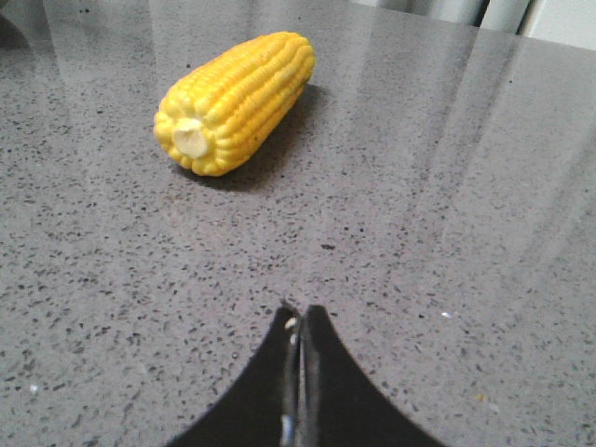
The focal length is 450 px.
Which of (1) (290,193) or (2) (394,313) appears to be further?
(1) (290,193)

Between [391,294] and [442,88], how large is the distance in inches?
10.26

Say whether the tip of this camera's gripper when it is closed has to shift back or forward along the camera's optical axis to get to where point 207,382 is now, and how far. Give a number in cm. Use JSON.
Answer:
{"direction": "forward", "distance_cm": 2.7}

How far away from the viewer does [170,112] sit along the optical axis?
0.212 metres

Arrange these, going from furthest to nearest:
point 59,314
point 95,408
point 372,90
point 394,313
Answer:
point 372,90 → point 394,313 → point 59,314 → point 95,408

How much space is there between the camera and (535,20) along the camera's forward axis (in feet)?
1.883

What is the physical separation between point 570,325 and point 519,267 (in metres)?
0.033

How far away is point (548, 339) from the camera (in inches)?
7.10

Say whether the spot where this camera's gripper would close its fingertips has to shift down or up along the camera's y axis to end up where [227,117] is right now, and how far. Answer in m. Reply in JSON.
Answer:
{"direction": "up", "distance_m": 0.075}

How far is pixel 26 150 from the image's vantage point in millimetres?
230

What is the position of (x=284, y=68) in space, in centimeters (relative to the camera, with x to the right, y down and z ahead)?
(-1.0, -8.3, 26.2)

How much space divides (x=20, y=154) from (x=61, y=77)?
96 millimetres

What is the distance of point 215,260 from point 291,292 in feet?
0.113

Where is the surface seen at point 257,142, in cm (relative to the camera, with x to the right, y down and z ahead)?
(-2.2, -3.5, 22.7)

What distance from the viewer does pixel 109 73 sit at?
0.317 metres

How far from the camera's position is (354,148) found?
0.926 feet

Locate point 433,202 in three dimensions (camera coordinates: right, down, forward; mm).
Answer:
(71, -6, 246)

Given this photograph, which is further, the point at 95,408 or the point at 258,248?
the point at 258,248

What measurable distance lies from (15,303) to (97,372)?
42 millimetres

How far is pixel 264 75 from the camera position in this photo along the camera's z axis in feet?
0.789

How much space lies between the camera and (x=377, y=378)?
15.5 centimetres

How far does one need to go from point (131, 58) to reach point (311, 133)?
158 mm

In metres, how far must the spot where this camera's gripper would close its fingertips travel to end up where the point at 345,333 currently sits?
0.054

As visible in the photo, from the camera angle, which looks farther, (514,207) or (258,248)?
(514,207)

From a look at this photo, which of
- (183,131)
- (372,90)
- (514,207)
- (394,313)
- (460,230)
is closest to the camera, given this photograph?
(394,313)

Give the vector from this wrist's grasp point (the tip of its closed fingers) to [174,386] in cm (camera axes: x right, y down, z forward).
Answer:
(-4.0, 2.2, 2.5)

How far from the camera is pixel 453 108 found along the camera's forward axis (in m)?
0.357
